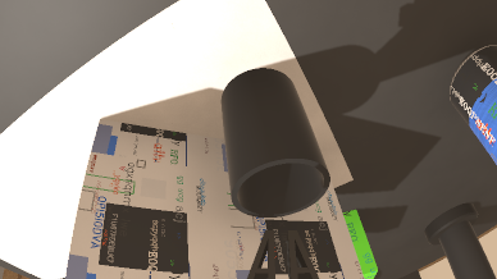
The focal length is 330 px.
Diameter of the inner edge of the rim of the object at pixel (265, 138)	4.4 centimeters
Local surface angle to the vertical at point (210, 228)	0 degrees
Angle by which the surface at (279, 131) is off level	90 degrees
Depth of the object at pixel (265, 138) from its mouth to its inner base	7.0 centimeters
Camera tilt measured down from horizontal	43 degrees
